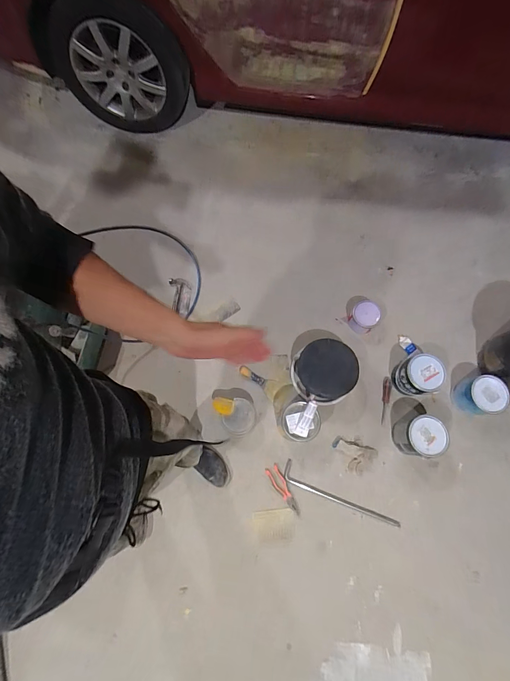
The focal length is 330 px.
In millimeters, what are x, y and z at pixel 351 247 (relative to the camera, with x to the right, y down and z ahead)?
(479, -460, 1619)

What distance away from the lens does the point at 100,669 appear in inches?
42.61

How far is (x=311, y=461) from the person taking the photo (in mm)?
1328

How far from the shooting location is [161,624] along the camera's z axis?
3.776 feet

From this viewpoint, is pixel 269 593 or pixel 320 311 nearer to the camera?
pixel 269 593

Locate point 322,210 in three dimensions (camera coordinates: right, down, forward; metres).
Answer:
(0.351, -0.676, 1.692)

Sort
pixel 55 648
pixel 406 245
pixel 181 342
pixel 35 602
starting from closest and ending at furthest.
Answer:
pixel 35 602 < pixel 181 342 < pixel 55 648 < pixel 406 245

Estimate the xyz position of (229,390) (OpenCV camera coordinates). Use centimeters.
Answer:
(-10.8, 21.5, 139.2)

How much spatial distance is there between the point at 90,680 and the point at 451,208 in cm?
244.5

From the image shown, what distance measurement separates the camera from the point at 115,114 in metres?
1.572

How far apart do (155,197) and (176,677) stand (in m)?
1.905

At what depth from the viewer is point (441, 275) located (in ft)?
4.997

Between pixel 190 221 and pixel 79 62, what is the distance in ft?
2.491

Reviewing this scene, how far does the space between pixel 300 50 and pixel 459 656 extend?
228.2cm

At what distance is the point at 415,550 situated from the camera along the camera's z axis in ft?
4.027

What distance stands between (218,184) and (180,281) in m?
0.619

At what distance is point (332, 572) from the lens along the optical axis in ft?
3.947

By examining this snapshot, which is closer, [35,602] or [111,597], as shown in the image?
[35,602]

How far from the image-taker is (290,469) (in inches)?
51.81

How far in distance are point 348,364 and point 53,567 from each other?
43.44 inches

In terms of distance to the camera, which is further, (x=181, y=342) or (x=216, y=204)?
(x=216, y=204)

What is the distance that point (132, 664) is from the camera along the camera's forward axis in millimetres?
1100

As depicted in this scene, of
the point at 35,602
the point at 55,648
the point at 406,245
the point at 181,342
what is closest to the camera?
the point at 35,602
